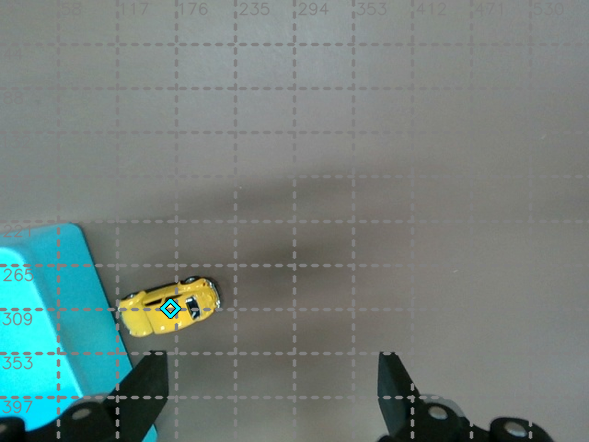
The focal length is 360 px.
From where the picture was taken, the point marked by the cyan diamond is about 38 cm away.
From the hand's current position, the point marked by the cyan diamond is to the left.
